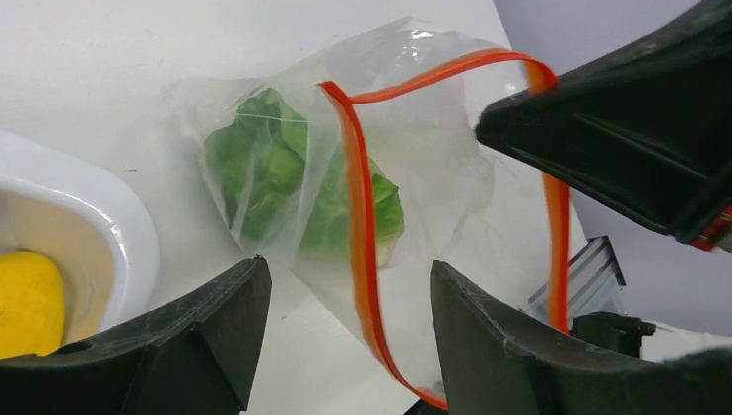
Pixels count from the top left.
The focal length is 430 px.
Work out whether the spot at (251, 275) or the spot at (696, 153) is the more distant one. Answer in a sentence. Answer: That would be the spot at (696, 153).
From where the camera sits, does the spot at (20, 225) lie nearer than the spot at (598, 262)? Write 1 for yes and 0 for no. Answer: 1
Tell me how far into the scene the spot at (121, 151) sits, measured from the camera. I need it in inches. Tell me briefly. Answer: Roughly 13 inches from the viewpoint.
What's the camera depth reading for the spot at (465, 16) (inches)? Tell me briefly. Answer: 25 inches.
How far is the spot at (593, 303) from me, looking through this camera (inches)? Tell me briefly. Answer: Close to 27 inches.
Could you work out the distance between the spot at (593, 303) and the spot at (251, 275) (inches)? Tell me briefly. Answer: ~27 inches
